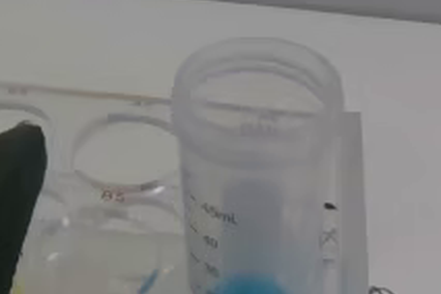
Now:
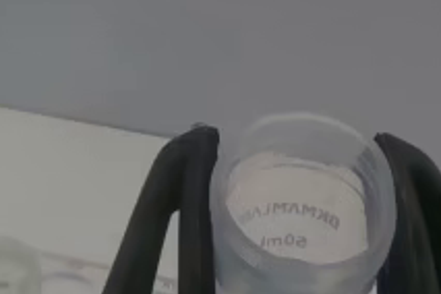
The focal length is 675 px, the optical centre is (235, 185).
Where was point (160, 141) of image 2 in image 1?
out of view
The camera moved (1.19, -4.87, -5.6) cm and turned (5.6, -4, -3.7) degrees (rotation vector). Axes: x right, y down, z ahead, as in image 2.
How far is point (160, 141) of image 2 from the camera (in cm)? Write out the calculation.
Match in image 1: out of view, so can't triangulate
Depth ≈ 43.5 cm
